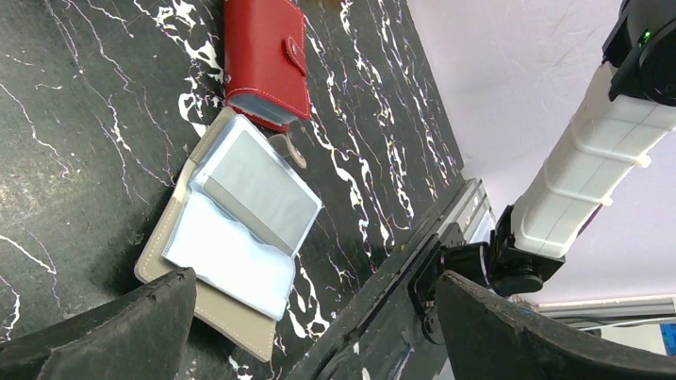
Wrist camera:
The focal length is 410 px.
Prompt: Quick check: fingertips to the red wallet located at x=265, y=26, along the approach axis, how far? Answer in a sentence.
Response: Only counting the approach direction, the red wallet is forward of the fingertip plane by 23.9 centimeters.

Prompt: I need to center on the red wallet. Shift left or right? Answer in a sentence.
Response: In this image, the red wallet sits on the gripper's left.

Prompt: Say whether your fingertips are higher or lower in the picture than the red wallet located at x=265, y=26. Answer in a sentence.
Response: The fingertips are lower in the picture.

